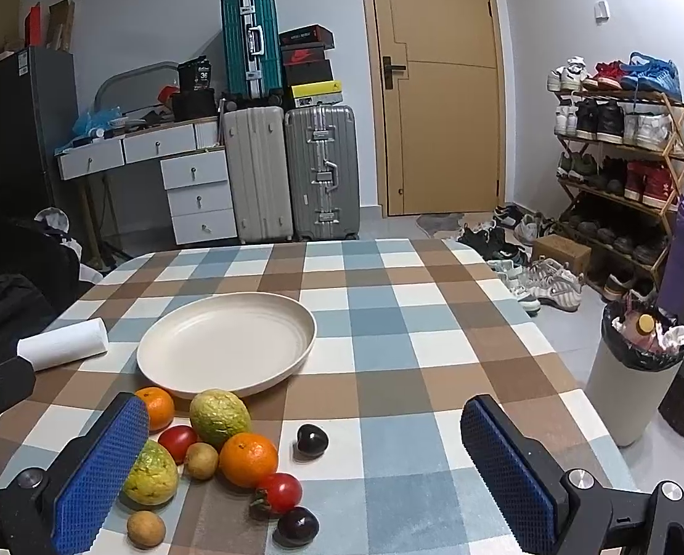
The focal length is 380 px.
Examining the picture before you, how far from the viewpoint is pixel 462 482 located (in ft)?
0.77

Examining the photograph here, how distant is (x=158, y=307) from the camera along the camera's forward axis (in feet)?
1.66

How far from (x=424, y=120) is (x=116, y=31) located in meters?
2.10

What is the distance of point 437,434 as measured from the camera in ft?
0.93

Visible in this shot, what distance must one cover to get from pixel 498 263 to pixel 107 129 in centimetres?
210.3

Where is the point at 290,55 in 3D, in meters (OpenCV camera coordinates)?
(-0.243, -1.178, 1.737)

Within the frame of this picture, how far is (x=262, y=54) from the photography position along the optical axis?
63.84 inches

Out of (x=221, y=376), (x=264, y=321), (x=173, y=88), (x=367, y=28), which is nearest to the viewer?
(x=221, y=376)

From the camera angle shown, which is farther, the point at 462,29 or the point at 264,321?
the point at 462,29

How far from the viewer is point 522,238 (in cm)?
191.9

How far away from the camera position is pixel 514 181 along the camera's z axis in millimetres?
2459

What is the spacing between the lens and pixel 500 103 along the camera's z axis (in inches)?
88.61

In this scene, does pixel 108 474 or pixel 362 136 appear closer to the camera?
pixel 108 474

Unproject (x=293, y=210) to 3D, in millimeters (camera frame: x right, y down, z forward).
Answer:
(-246, -350, 1931)

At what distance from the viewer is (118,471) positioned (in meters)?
0.08

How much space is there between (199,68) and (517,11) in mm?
2052

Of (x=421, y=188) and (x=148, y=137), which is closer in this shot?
(x=148, y=137)

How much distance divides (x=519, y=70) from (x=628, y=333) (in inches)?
85.92

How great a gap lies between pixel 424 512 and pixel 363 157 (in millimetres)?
2306

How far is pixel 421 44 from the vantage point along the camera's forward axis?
205.8 cm

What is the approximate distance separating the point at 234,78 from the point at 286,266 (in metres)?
1.49

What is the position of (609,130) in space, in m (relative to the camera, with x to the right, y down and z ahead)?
(1.067, -0.586, 1.136)

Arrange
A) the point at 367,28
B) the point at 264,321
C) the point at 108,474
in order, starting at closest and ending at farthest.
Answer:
the point at 108,474 < the point at 264,321 < the point at 367,28
